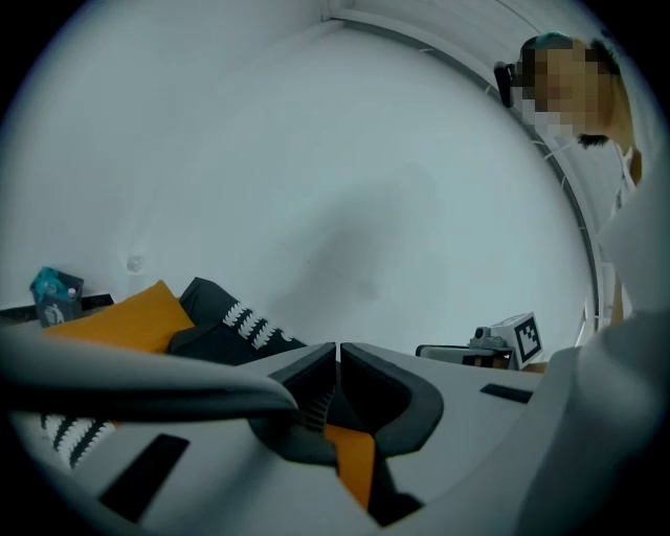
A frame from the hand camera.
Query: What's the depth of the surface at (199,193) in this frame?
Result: 19.9 inches
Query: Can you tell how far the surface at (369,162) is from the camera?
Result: 21.2 inches
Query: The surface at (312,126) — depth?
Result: 20.5 inches
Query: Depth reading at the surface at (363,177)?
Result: 21.3 inches
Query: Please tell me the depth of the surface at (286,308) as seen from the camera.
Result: 21.4 inches
